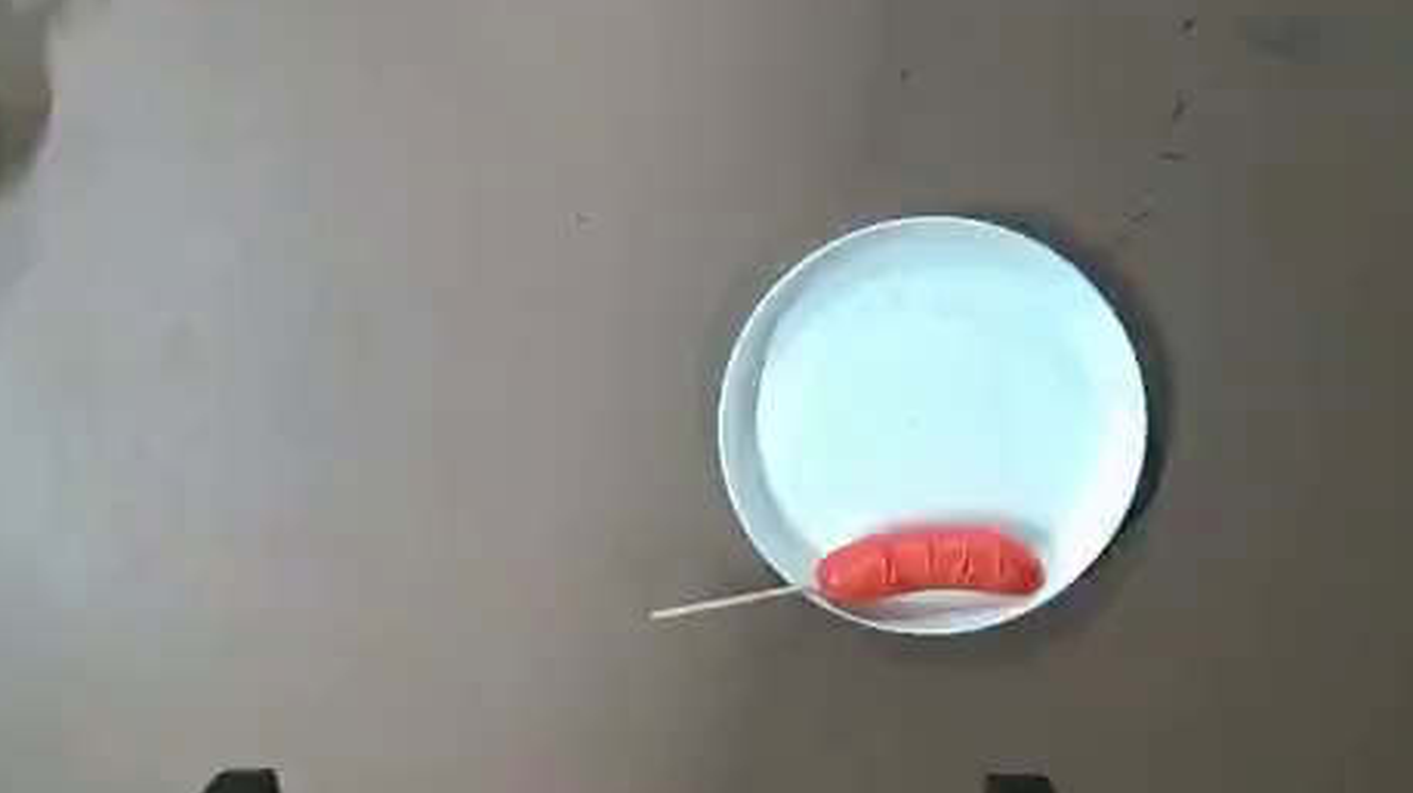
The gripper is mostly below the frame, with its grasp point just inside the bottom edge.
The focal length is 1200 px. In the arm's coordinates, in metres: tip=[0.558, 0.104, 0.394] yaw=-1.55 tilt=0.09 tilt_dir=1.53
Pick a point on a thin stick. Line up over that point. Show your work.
Thin stick: pixel (788, 590)
Spot straight below the gripper: (764, 392)
Error right in the image: about 0.010 m
Error up in the image: about -0.091 m
Image right, in the arm's axes = (cos(yaw), sin(yaw)) = (cos(-1.55), sin(-1.55)) = (0.021, -1.000)
Image up, in the arm's axes = (-sin(yaw), cos(yaw)) = (1.000, 0.021)
Move = error right * image right + error up * image up = 0.010 * (0.021, -1.000) + (-0.091) * (1.000, 0.021) = (-0.091, -0.012) m
Goal = tip + move = (0.558, 0.104) + (-0.091, -0.012) = (0.467, 0.092) m
Length of the move = sqrt((-0.091)^2 + (-0.012)^2) = 0.092 m
Lined up already (within 0.02 m)? 0.092 >= 0.02, so no
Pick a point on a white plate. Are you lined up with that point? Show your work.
White plate: pixel (933, 374)
Spot straight below the gripper: (764, 392)
Error right in the image: about 0.074 m
Error up in the image: about 0.008 m
Image right, in the arm's axes = (cos(yaw), sin(yaw)) = (cos(-1.55), sin(-1.55)) = (0.021, -1.000)
Image up, in the arm's axes = (-sin(yaw), cos(yaw)) = (1.000, 0.021)
Move = error right * image right + error up * image up = 0.074 * (0.021, -1.000) + 0.008 * (1.000, 0.021) = (0.010, -0.074) m
Goal = tip + move = (0.558, 0.104) + (0.010, -0.074) = (0.568, 0.030) m
Length of the move = sqrt(0.010^2 + (-0.074)^2) = 0.075 m
Lined up (within 0.02 m)? 0.075 >= 0.02, so no
